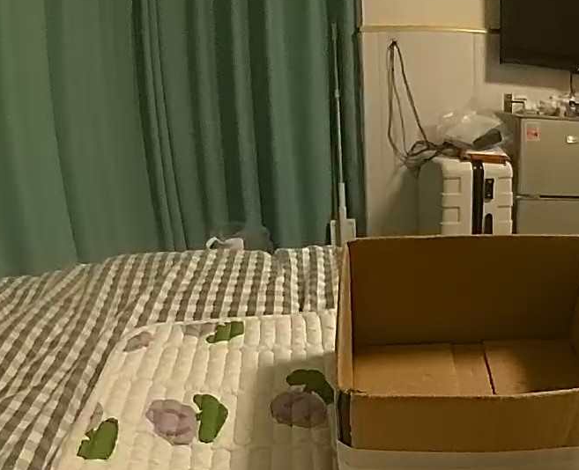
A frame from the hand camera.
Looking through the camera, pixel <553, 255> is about 415 mm away.
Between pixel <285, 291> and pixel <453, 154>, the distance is 1479 mm.
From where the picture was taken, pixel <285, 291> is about 590 mm away.
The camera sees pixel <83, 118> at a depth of 1674 mm.
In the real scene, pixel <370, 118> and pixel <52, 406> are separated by 1994 mm, point to point.
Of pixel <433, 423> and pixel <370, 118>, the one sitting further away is pixel <370, 118>.
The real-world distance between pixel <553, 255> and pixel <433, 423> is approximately 221 mm.
